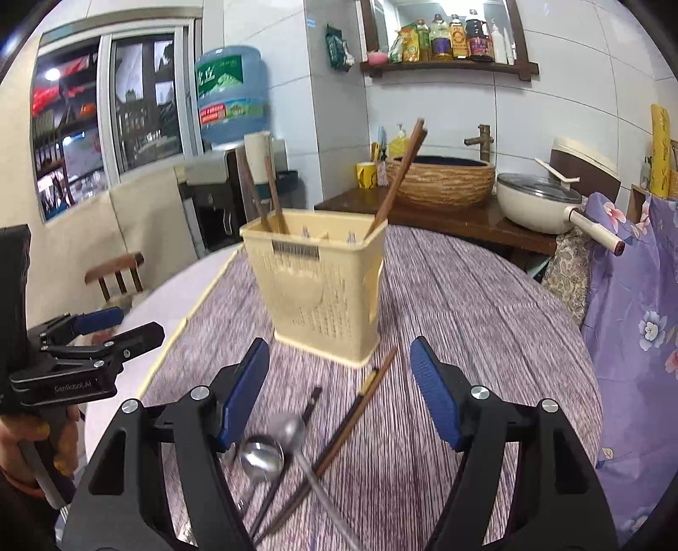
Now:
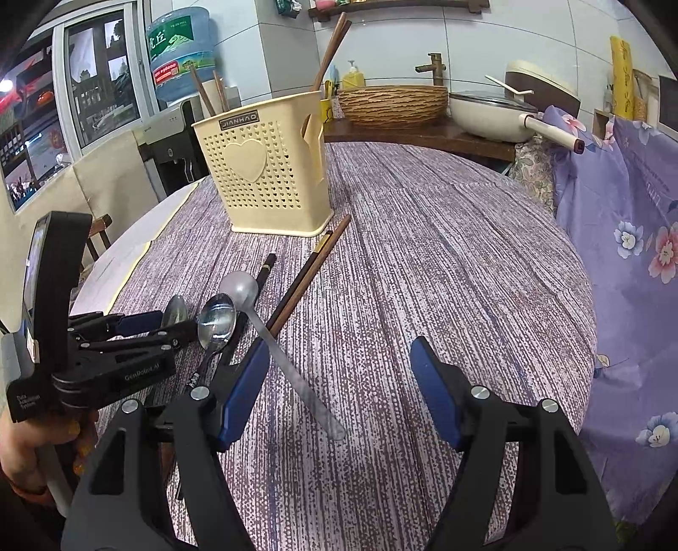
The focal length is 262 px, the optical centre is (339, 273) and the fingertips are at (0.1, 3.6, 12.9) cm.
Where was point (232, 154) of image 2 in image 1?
[285, 280]
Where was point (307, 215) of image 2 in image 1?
[356, 349]
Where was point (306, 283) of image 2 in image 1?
[350, 428]
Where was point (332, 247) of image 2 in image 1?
[376, 387]
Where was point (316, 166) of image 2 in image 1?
[372, 304]
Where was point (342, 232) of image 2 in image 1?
[387, 368]
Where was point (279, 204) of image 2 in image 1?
[329, 333]
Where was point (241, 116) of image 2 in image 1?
[299, 247]
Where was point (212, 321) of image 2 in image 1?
[260, 462]
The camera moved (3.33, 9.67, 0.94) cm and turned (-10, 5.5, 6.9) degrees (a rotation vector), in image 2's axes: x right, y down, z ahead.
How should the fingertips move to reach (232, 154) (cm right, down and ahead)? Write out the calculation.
In image 1: (285, 280)
Lens distortion: too large to triangulate
Depth ≈ 24.2 cm
Right of the camera ≈ -11.5 cm
Down from the camera ≈ -12.8 cm
Offset = (right, down, depth) - fingertips = (-11.5, -12.8, 24.2) - (0.1, 3.6, 12.9) = (-11.6, -16.4, 11.3) cm
If I closed now, would that point be between the fingertips? no
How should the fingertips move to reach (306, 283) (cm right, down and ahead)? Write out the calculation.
In image 1: (350, 428)
Lens distortion: too large to triangulate
Depth ≈ 22.8 cm
Right of the camera = (x - centre x) × depth / focal length = (306 - 339) × 22.8 / 262 = -2.9 cm
Down from the camera = (y - centre y) × depth / focal length = (283 - 273) × 22.8 / 262 = 0.9 cm
Offset = (right, down, depth) - fingertips = (-2.9, 0.9, 22.8) - (0.1, 3.6, 12.9) = (-3.0, -2.7, 9.9) cm
If I closed now, would that point be between the fingertips? no
